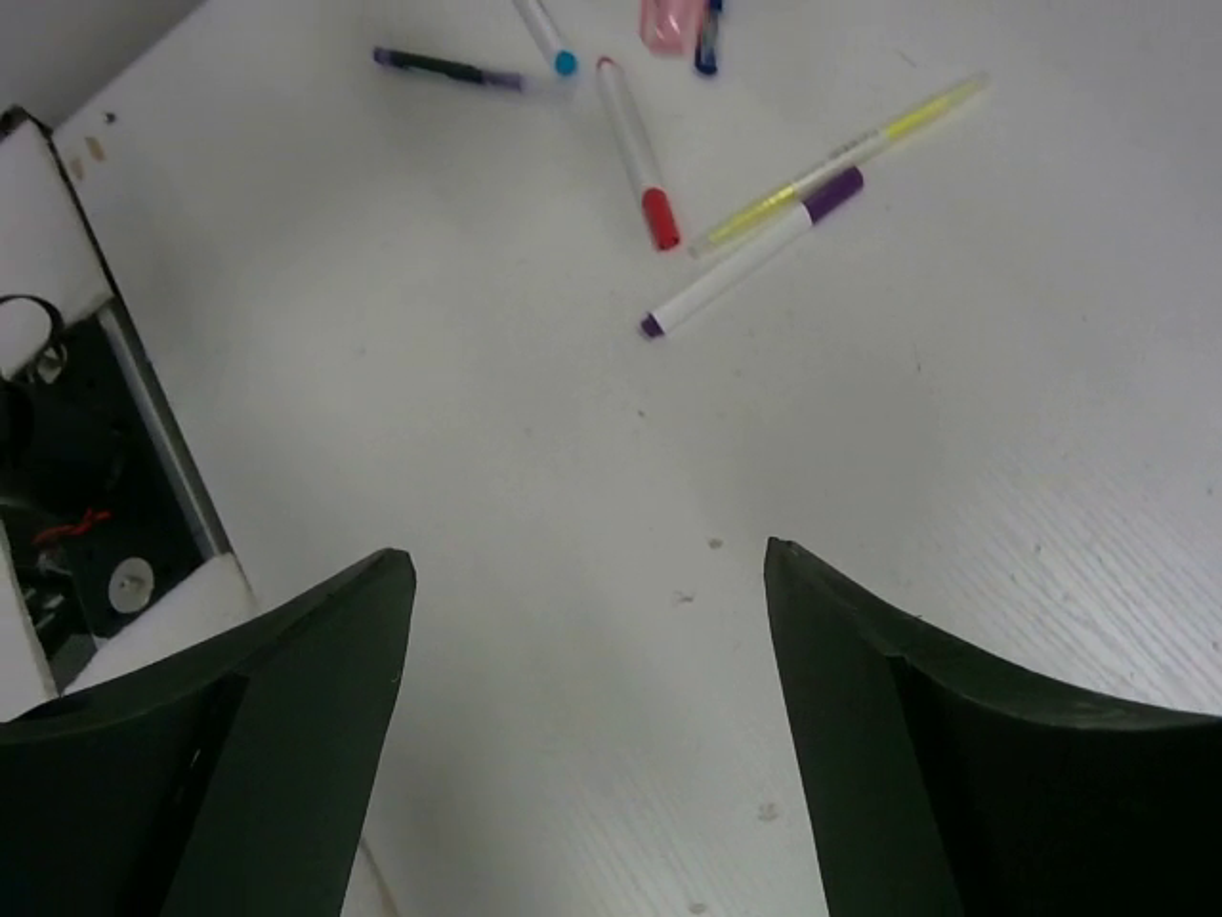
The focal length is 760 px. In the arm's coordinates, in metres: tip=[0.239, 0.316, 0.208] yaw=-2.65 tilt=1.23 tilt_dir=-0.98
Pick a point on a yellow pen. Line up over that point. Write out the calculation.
Yellow pen: pixel (867, 144)
Where the gripper would land: (722, 650)
Error right in the image ≈ 0.086 m
Error up in the image ≈ 0.226 m
Image right, in the arm's axes = (cos(yaw), sin(yaw)) = (cos(-2.65), sin(-2.65)) = (-0.882, -0.472)
Image up, in the arm's axes = (-sin(yaw), cos(yaw)) = (0.472, -0.882)
Move = error right · image right + error up · image up = 0.086 · (-0.882, -0.472) + 0.226 · (0.472, -0.882) = (0.031, -0.240) m
Goal = tip + move = (0.239, 0.316) + (0.031, -0.240) = (0.270, 0.076) m
Length of the move = √(0.031² + (-0.240)²) = 0.242 m
Lined up already (within 0.02 m)? 0.242 ≥ 0.02, so no
